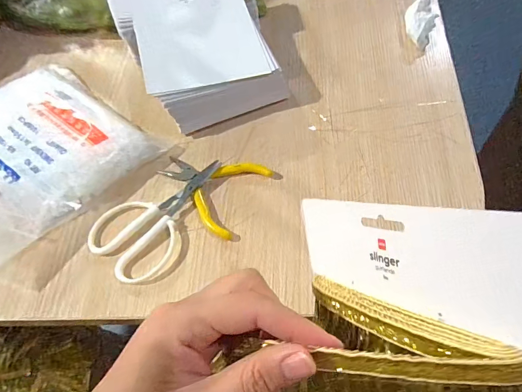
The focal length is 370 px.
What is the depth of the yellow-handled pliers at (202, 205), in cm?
38.2
